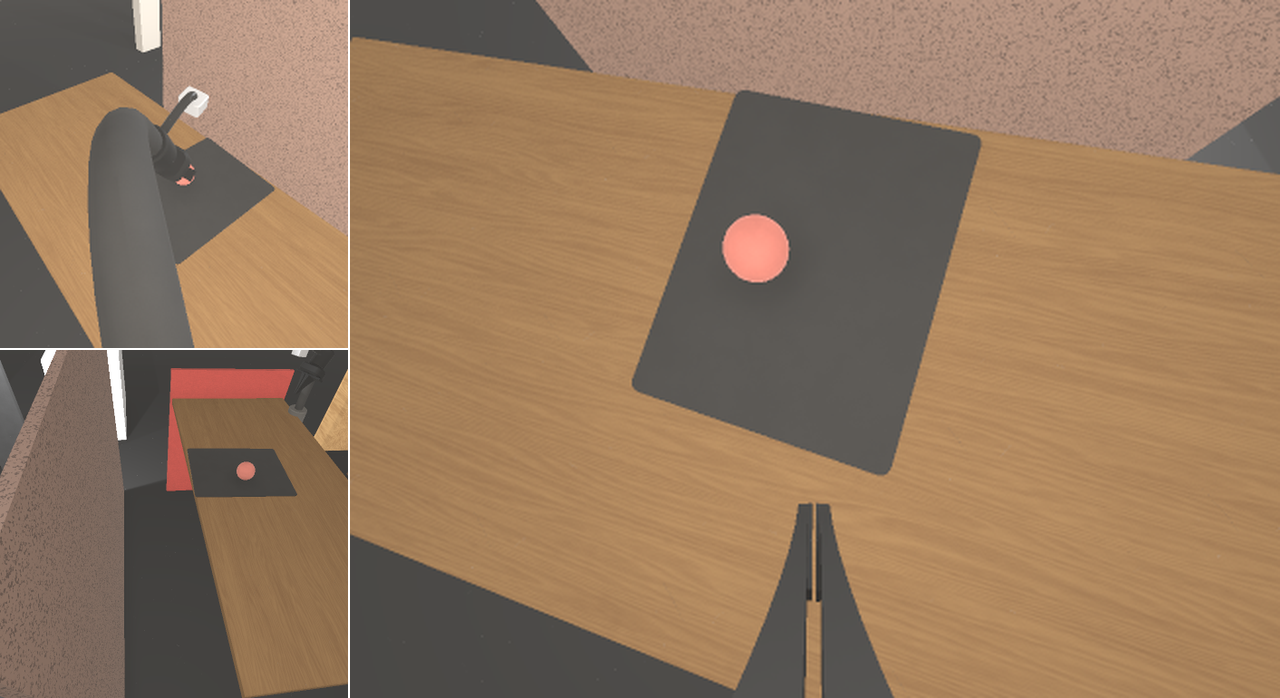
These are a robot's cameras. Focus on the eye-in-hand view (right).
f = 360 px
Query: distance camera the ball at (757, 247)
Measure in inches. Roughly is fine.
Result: That's 13 in.
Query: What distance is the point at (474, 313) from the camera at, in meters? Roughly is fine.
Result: 0.42 m from the camera.
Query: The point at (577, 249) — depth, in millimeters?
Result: Estimated at 419 mm.
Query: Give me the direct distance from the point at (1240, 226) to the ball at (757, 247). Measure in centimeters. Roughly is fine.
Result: They're about 47 cm apart.
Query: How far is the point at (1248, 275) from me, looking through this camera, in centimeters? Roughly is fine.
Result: Approximately 35 cm.
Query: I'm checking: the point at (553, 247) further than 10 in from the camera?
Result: yes
